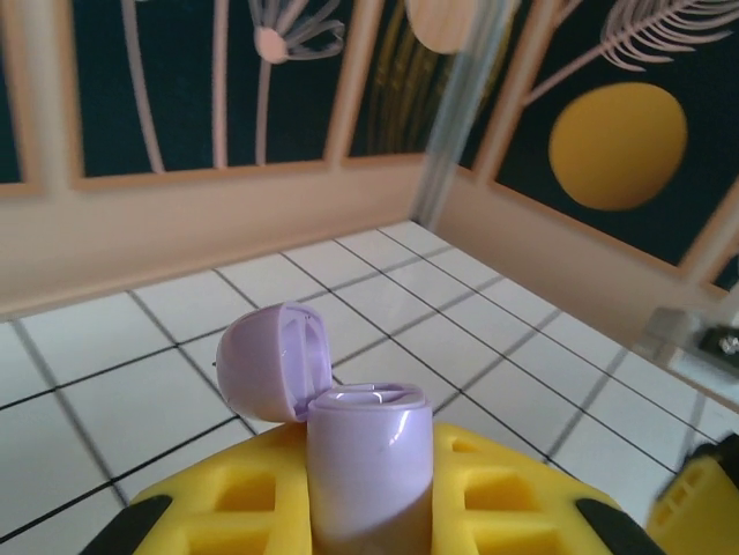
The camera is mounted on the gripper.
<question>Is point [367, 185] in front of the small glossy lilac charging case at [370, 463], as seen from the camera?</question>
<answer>No</answer>
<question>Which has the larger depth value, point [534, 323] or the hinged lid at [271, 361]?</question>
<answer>Point [534, 323]</answer>
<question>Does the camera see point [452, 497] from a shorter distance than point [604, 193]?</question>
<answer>Yes</answer>
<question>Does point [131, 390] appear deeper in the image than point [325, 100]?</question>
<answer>No</answer>
